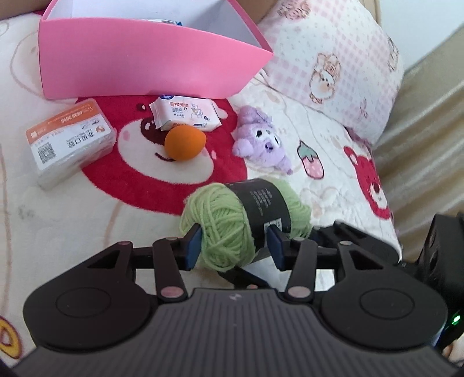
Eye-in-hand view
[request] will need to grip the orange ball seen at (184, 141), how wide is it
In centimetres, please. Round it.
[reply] ~4 cm
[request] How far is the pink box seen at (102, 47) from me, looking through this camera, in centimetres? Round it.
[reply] ~15 cm
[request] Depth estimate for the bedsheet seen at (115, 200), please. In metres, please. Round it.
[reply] ~0.18 m
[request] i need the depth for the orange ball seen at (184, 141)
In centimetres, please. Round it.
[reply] ~22 cm
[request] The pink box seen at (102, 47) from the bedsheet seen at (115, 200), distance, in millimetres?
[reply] ~148 mm
